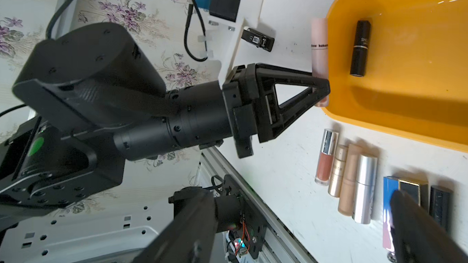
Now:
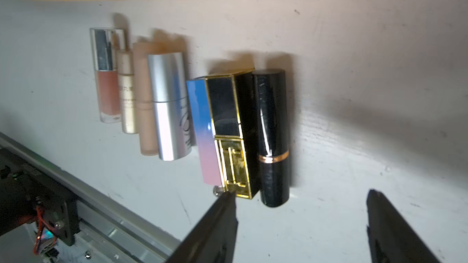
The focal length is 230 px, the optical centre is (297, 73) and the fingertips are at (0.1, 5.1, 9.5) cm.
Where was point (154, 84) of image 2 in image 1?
[359, 172]
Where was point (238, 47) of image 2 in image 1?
[417, 165]
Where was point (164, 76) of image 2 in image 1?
[367, 170]
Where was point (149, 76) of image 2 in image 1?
[356, 166]
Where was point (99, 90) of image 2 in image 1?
[318, 163]
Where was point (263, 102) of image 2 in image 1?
[438, 207]
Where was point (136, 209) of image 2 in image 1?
[311, 250]
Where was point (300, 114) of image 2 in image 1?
[462, 224]
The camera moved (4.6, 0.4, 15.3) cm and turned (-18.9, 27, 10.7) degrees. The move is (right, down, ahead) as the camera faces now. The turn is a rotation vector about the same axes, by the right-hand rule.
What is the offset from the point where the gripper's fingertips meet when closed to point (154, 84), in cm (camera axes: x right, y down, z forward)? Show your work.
Same point in image 1: (359, 172)
Lens distortion: small
Corrected for the turn = (359, 172) rotated by (18.9, -27, -10.7) degrees = (257, 87)
Disparity in x = 257 - 154 = 103 px
Pixels from centre = 257 - 297 = -40 px
Depth = (focal length * move right - pixels from centre * move ahead) / disparity = (230 * 4.6 - (-40) * 15.3) / 103 = (1058 - (-612)) / 103 = 1670 / 103 = 16.2 cm
Right of the camera = (x - centre x) * depth / focal length = (154 - 297) * 16.2 / 230 = -10.1 cm
Down from the camera = (y - centre y) * depth / focal length = (84 - 73) * 16.2 / 230 = 0.8 cm
From the fingertips = (right, down, depth) - fingertips = (-10.1, 0.8, 16.2) - (0.1, 5.1, 9.5) = (-10.2, -4.3, 6.7) cm
Between the fingers? no
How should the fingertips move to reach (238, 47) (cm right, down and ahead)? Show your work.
Same point in image 1: (417, 165)
Lens distortion: small
Corrected for the turn = (417, 165) rotated by (18.9, -27, -10.7) degrees = (302, 68)
Disparity in x = 302 - 238 = 64 px
Pixels from centre = 302 - 297 = 5 px
Depth = (focal length * move right - pixels from centre * move ahead) / disparity = (230 * 4.6 - 5 * 15.3) / 64 = (1058 - 76.5) / 64 = 981.5 / 64 = 15.3 cm
Right of the camera = (x - centre x) * depth / focal length = (238 - 297) * 15.3 / 230 = -3.9 cm
Down from the camera = (y - centre y) * depth / focal length = (47 - 73) * 15.3 / 230 = -1.7 cm
From the fingertips = (right, down, depth) - fingertips = (-3.9, -1.7, 15.3) - (0.1, 5.1, 9.5) = (-4.0, -6.8, 5.8) cm
Between the fingers? no
